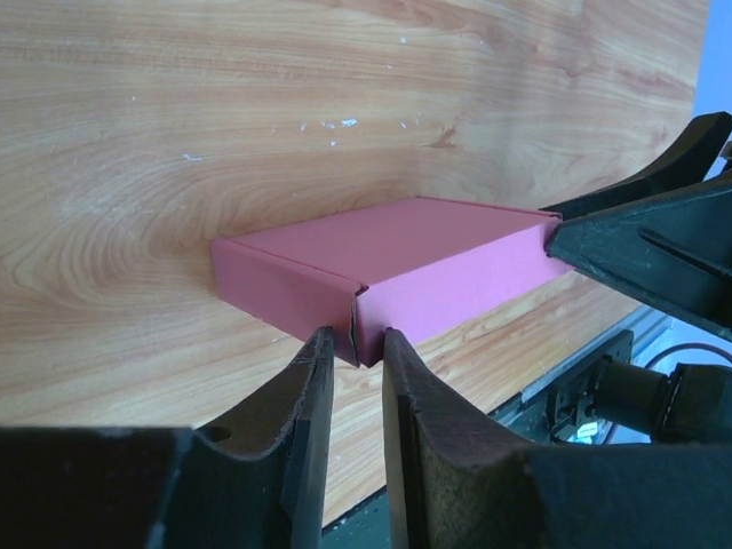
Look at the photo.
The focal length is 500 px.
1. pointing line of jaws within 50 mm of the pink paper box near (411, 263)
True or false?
true
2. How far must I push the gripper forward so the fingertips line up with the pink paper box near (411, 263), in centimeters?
2.2 cm
